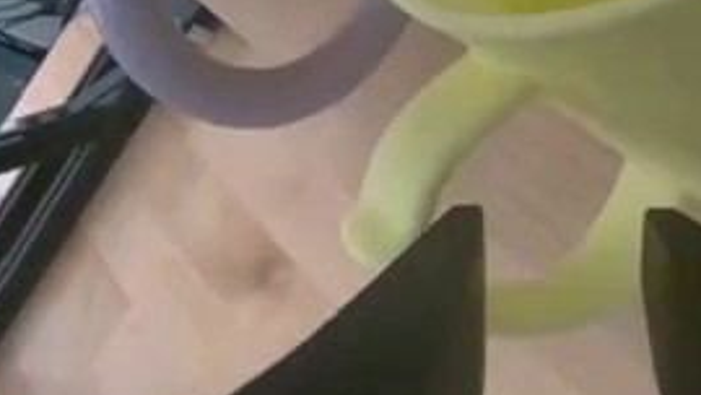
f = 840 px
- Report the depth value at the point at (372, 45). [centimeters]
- about 20.5 centimeters
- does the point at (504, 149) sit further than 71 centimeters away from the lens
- nope
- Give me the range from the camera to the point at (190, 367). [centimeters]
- about 50.6 centimeters
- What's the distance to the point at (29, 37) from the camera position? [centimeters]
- about 200.8 centimeters
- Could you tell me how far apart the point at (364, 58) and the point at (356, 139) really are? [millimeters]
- about 268 millimeters
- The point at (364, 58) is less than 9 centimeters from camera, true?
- nope
